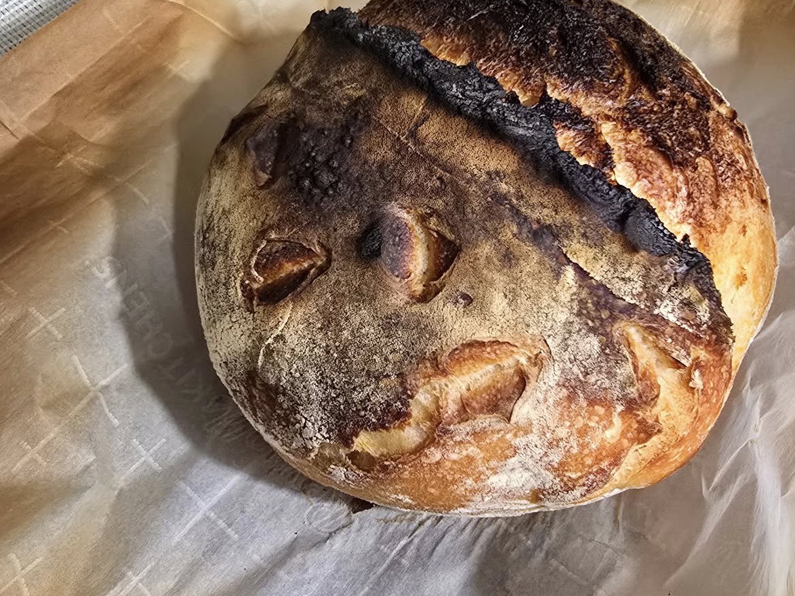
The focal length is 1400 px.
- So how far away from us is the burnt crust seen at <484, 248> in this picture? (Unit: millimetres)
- 478 millimetres
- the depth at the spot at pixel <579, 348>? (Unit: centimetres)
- 47.2 centimetres
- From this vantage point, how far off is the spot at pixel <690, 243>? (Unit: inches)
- 19.5 inches
